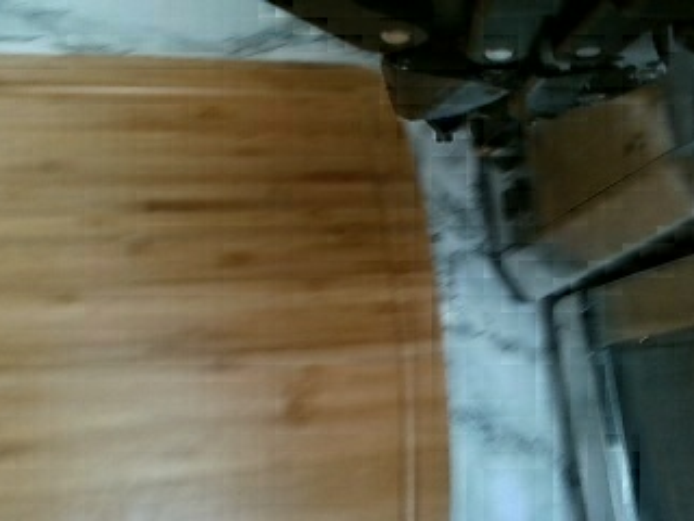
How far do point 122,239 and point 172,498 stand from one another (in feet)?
0.41

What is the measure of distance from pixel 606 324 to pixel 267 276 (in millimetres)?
166

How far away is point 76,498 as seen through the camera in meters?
0.30

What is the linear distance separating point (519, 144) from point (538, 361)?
0.12 meters

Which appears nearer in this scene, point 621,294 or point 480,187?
point 621,294

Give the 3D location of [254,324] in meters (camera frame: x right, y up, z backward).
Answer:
(-0.046, -0.032, -0.334)

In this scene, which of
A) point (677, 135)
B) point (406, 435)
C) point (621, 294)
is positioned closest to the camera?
point (677, 135)

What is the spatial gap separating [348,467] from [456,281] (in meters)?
0.12

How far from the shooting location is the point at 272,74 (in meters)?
0.37

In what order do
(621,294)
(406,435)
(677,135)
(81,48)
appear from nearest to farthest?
(677,135), (621,294), (406,435), (81,48)

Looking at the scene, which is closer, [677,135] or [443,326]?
[677,135]

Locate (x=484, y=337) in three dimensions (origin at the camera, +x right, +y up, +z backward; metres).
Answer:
(0.077, -0.043, -0.376)

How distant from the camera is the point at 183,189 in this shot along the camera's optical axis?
345 millimetres

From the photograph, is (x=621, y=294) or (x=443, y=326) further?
(x=443, y=326)

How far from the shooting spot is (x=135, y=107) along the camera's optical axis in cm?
35.1

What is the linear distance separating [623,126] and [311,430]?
0.638 ft

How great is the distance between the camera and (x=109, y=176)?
0.34 m

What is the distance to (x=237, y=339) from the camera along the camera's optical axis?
0.33 m

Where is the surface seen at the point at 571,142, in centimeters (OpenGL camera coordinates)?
(9.8, 5.1, -29.1)

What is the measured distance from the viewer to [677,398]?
0.33 metres

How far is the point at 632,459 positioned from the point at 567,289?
0.290ft

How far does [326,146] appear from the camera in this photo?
36.8 cm

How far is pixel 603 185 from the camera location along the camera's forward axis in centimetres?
27.3
